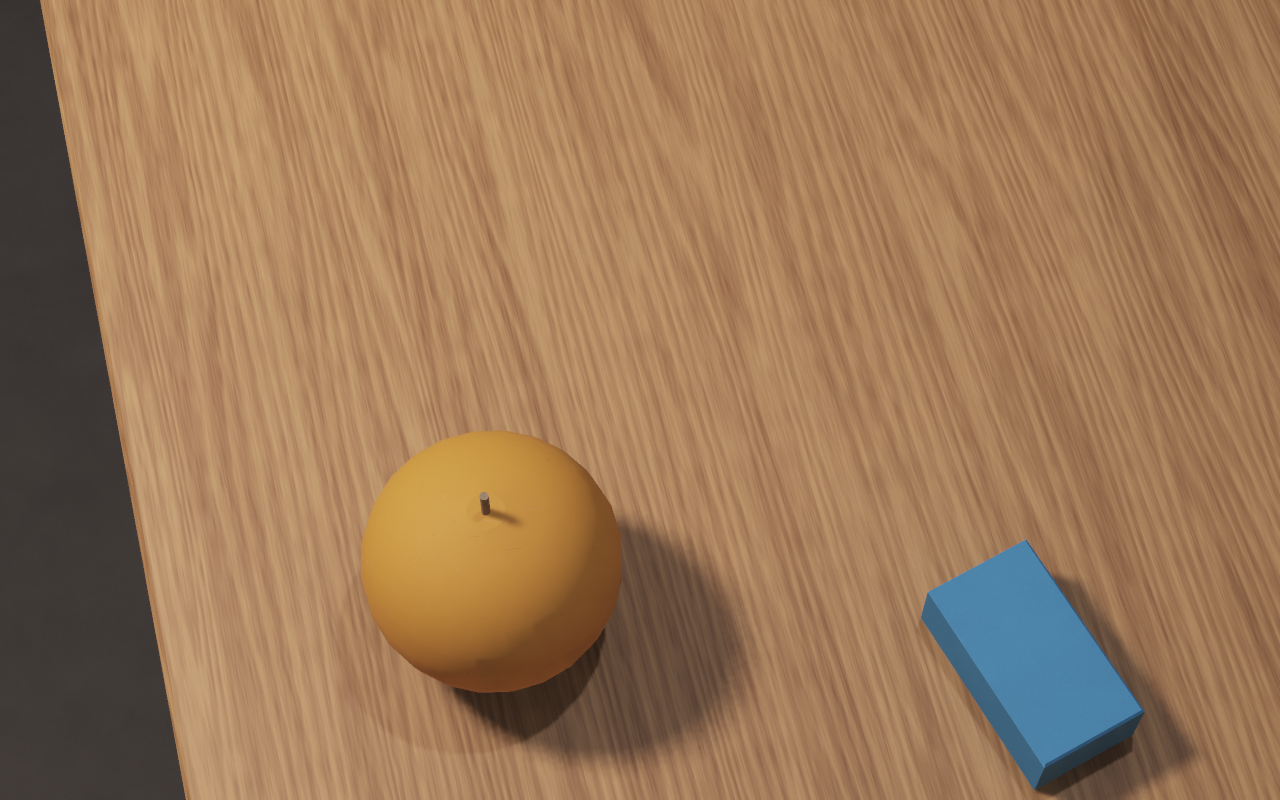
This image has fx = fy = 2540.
### The block at (1031, 664) width?
1. 2.2 cm
2. 3.8 cm
2

### So how long's the block at (1031, 664)?
1. 6.4 cm
2. 9.0 cm
1

### the depth at the block at (1031, 664)?
1. 135.1 cm
2. 249.8 cm
3. 39.5 cm
4. 73.0 cm
4

